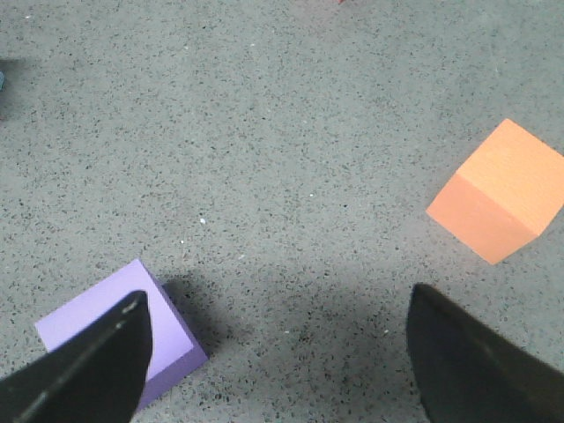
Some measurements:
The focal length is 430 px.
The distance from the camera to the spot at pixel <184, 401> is twenty-seven centimetres.
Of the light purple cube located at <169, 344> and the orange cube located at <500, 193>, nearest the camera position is the light purple cube.
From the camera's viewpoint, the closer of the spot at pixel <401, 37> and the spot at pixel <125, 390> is the spot at pixel <125, 390>.
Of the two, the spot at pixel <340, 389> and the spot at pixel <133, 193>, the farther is the spot at pixel <133, 193>.
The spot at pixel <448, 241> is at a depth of thirty-two centimetres.
